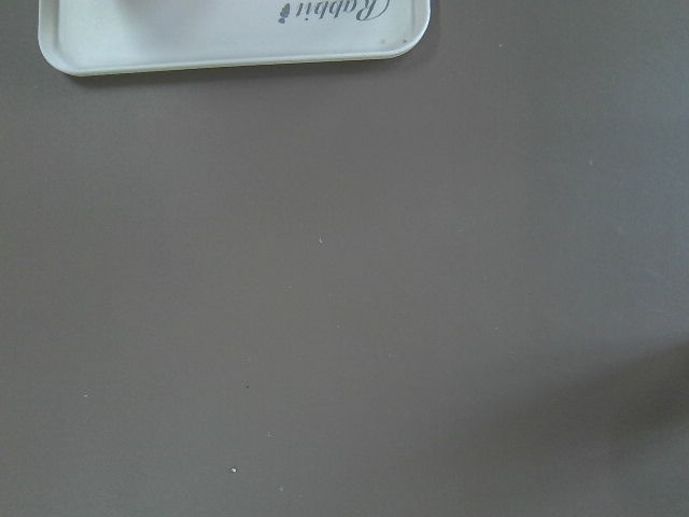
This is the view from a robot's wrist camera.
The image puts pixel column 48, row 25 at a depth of 40.1 centimeters.
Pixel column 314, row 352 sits 37.3 centimeters from the camera.
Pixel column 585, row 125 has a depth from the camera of 37.5 centimeters.
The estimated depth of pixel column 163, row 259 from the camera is 38.5 centimeters.
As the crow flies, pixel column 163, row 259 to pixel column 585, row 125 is 33.5 centimeters.
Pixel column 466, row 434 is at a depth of 36.2 centimeters.
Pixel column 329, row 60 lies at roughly 38.7 centimeters from the camera.
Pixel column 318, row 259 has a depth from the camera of 37.8 centimeters.
